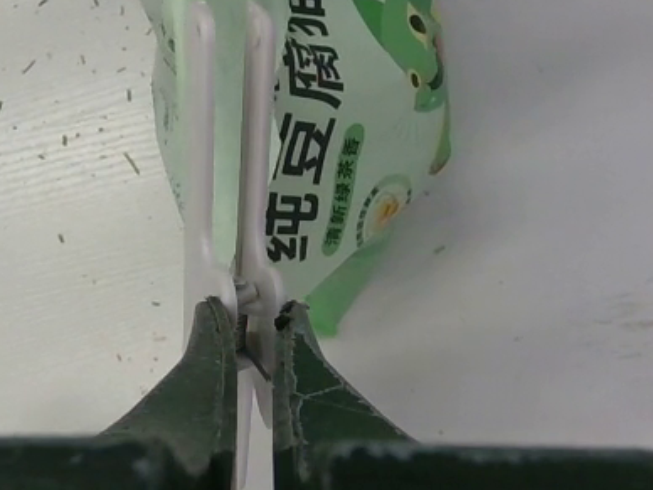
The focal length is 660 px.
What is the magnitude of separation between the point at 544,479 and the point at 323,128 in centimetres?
23.5

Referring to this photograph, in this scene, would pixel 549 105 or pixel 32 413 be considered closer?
pixel 32 413

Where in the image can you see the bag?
(354, 90)

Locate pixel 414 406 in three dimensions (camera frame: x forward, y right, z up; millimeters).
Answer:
(404, 53, -98)

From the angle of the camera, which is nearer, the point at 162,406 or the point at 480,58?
the point at 162,406

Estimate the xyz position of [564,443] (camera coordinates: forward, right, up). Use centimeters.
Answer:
(40.6, 14.2, -11.9)

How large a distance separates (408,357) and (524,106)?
0.174m

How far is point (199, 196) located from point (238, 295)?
0.085ft

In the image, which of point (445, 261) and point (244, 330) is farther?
point (445, 261)

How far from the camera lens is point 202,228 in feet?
0.505

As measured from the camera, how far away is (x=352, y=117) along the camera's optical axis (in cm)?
27.0

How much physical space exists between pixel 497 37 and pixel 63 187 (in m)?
0.293

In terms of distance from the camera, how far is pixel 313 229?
0.882 feet

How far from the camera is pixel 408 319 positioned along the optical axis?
40.8cm

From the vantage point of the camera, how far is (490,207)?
418 mm

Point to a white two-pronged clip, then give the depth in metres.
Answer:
(256,140), 0.151 metres

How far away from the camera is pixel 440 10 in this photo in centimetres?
42.8

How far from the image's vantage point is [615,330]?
1.365 ft

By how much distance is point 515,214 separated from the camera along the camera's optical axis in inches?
16.49
